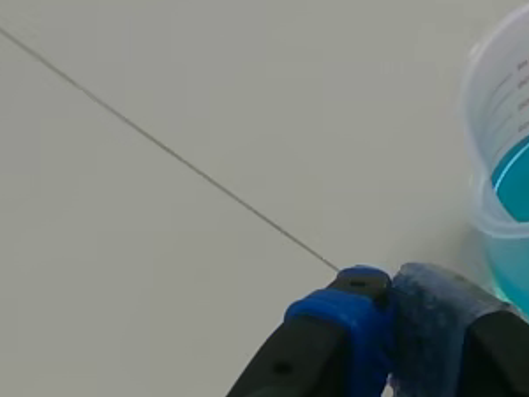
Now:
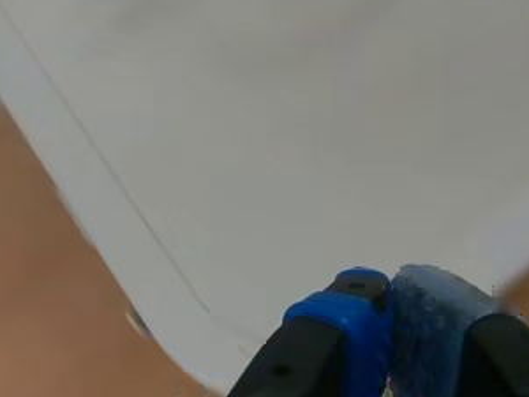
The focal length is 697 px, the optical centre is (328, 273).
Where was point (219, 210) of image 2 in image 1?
out of view
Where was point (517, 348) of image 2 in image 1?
on the gripper
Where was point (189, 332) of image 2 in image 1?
out of view
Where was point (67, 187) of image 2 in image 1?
out of view
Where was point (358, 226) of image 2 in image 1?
out of view
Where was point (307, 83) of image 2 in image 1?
out of view
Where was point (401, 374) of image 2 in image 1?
on the gripper
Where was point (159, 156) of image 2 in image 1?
out of view
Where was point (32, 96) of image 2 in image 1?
out of view
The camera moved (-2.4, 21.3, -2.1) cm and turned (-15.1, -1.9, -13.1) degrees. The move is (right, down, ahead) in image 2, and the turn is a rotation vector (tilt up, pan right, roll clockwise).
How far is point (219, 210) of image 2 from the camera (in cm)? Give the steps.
Same point in image 1: out of view, so can't triangulate
Estimated depth ≈ 24.7 cm
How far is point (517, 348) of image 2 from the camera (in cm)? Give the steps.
Same point in image 1: it moves with the camera, so can't triangulate
Estimated depth ≈ 9.8 cm
